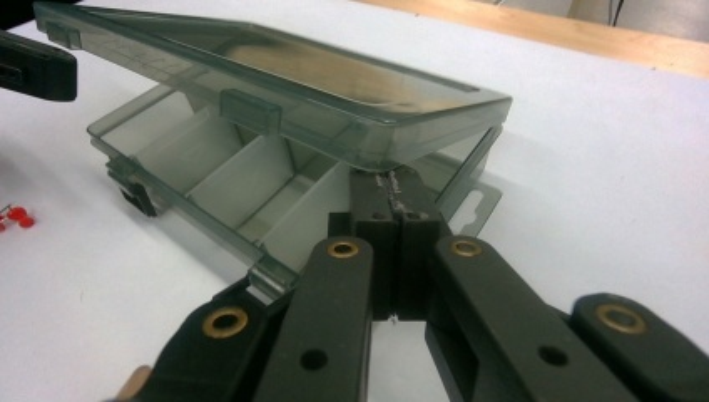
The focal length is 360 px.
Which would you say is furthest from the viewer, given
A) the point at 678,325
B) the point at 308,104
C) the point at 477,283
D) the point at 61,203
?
the point at 61,203

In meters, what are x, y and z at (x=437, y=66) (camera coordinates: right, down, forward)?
(0.068, -0.110, 0.296)

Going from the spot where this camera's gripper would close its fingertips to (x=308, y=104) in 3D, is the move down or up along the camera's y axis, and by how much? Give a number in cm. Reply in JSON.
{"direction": "up", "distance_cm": 3.4}

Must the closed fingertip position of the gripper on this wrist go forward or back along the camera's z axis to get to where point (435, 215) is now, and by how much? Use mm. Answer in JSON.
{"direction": "back", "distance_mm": 30}

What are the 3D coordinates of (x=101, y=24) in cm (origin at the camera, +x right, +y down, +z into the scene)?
(-11.9, -8.3, 17.0)

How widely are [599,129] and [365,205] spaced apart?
0.219 meters

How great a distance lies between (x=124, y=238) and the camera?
0.208 m

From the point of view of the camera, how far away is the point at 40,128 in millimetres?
287

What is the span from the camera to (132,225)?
214mm

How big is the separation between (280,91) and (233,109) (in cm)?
2.5

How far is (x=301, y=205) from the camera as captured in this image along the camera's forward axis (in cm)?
15.5

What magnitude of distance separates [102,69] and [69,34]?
7.23 inches

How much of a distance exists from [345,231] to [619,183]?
0.192 meters

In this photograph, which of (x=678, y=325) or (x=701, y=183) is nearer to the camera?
(x=678, y=325)

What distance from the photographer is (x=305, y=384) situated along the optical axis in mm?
45

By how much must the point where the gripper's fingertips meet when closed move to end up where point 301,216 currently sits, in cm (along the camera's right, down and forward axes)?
(-3.1, 0.0, 4.2)

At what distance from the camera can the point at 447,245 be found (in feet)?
0.248

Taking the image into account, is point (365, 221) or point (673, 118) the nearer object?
point (365, 221)

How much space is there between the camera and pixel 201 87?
132 mm

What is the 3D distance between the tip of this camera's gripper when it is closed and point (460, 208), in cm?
10.2

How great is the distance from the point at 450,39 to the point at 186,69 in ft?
0.849

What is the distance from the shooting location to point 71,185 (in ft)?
0.791

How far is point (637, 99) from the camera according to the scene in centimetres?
24.9

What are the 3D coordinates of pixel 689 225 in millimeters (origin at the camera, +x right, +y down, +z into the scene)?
(170, 12, 183)

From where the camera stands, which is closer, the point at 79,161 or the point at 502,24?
the point at 79,161

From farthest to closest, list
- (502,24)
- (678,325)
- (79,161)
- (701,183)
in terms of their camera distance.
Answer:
(502,24), (79,161), (701,183), (678,325)

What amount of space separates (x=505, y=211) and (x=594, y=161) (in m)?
0.069
